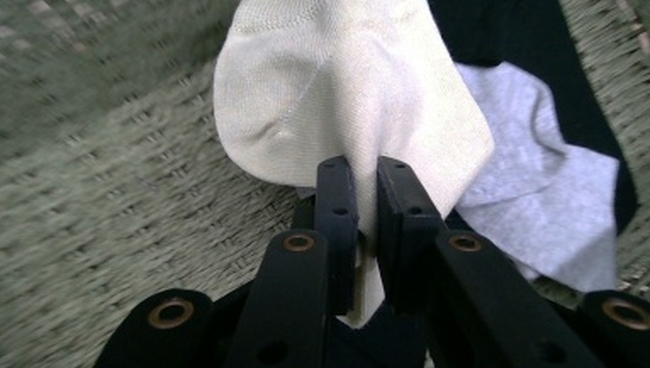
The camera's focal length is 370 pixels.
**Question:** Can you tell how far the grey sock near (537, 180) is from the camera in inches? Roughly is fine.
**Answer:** 7

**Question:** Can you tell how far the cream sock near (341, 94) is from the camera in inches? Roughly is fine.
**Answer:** 4

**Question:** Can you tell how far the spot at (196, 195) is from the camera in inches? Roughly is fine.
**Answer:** 7

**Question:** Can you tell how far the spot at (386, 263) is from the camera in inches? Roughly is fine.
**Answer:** 4

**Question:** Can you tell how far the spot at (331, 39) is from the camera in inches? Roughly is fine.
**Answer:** 4

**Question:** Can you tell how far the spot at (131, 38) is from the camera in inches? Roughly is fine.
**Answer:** 7

